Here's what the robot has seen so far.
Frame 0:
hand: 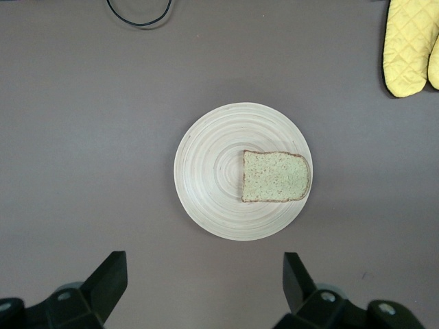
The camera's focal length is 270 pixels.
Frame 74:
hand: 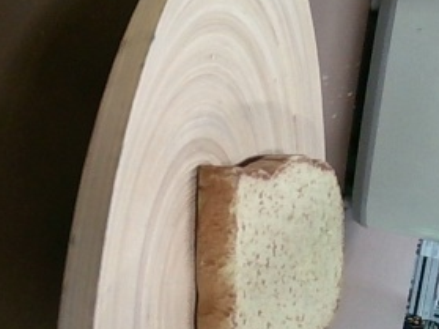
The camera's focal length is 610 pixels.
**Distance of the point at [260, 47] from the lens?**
27.4 cm

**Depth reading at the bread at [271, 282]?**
27.8 cm

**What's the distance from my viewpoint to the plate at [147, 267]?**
20.6 cm

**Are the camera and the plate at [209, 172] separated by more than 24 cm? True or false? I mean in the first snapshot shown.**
true

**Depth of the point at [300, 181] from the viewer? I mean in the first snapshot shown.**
56.6 cm

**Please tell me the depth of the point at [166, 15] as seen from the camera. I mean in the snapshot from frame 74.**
16.3 cm

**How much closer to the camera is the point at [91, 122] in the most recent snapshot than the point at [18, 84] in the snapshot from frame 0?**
39.1 cm

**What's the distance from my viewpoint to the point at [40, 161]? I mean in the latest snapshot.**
19.2 cm

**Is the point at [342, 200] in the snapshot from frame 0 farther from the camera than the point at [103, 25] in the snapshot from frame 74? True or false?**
true

